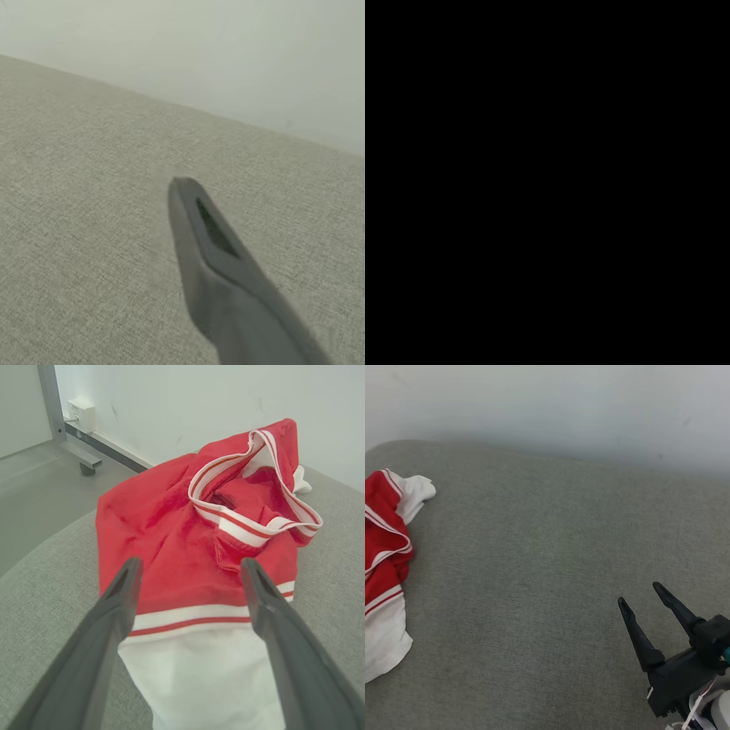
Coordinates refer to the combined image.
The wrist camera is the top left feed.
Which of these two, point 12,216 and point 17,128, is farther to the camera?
point 17,128

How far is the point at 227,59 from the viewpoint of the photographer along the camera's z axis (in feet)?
1.945

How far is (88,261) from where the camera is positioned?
0.825 feet

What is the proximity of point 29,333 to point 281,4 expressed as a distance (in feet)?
1.474

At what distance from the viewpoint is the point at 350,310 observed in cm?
24.3

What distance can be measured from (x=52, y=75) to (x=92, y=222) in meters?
0.248

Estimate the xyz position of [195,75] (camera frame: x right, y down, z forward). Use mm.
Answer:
(14, -136, 621)

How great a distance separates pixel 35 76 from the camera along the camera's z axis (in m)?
0.465

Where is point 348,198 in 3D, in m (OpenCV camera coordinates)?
(0.100, 0.010, 0.324)

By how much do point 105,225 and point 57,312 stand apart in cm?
6.6

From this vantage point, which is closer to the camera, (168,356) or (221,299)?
(221,299)

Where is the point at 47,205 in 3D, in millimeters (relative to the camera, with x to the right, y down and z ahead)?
(-82, 14, 285)

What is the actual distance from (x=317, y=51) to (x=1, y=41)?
481mm

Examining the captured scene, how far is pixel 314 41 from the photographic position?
21.34 inches

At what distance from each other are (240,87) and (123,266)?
1.306 feet

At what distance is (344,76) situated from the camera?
546mm

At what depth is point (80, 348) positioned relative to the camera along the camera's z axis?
21.0 centimetres

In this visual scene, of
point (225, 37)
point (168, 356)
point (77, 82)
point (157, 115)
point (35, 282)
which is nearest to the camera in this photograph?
point (168, 356)

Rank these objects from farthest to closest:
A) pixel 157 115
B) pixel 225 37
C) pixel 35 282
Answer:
pixel 225 37
pixel 157 115
pixel 35 282

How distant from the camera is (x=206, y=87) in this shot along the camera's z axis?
0.622m

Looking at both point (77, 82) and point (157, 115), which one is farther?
point (77, 82)

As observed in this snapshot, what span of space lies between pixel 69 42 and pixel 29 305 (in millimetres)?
537

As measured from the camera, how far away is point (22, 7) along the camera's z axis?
693mm
